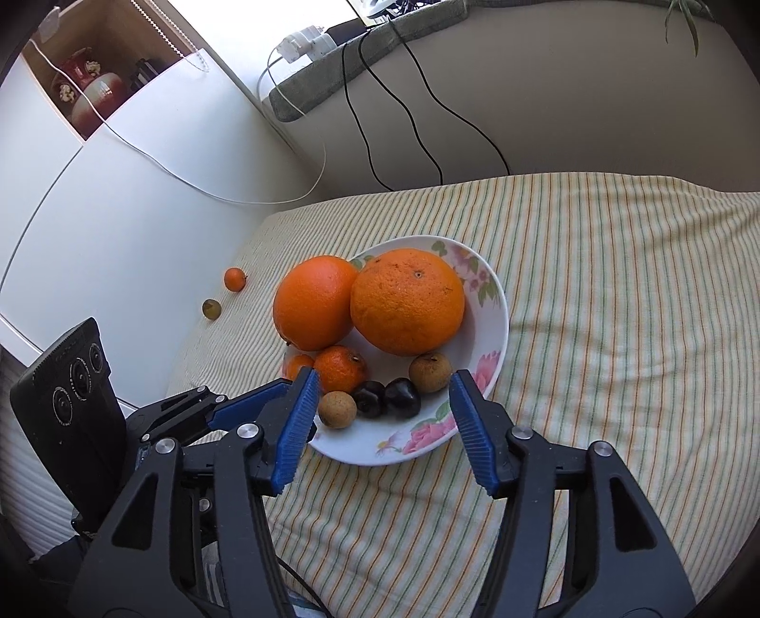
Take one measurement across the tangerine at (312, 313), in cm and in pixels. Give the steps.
True size ~ 7.0 cm
Edge pixels: (309, 350), (318, 256)
Size in the image = sqrt((318 - 309)**2 + (350 - 256)**2) = 94 px
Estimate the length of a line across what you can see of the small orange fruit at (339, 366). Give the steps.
True size ~ 3.5 cm
Edge pixels: (332, 346), (350, 392)
Size in the image = sqrt((350 - 332)**2 + (392 - 346)**2) = 49 px
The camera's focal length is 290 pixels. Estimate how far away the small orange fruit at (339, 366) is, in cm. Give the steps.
Depth = focal length * true size / size in the image = 290 * 3.5 / 49 = 20.7 cm
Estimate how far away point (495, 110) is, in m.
0.326
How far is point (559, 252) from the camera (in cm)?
19.5
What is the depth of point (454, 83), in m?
0.313
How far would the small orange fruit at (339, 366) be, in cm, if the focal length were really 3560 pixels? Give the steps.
Depth = focal length * true size / size in the image = 3560 * 3.5 / 49 = 254.3 cm
